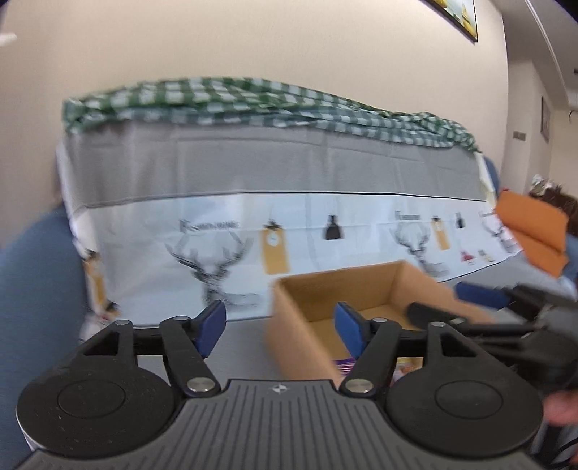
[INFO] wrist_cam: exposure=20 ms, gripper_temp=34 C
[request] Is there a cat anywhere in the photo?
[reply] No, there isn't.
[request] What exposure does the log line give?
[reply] 20 ms
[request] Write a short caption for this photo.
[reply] Black gripper facing an open box
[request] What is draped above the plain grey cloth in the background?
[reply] A green and white checked cloth is draped along the top, above the grey one.
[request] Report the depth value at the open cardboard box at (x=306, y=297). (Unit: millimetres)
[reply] 436
